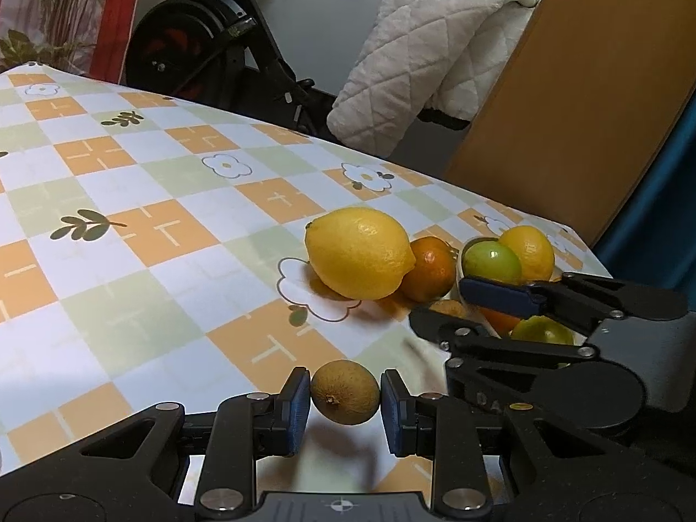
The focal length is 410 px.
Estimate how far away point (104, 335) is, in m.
0.169
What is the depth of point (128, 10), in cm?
73.8
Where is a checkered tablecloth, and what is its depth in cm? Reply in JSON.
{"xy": [77, 206], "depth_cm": 22.1}
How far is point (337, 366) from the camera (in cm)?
15.0
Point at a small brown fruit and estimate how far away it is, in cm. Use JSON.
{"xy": [344, 392], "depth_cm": 14.4}
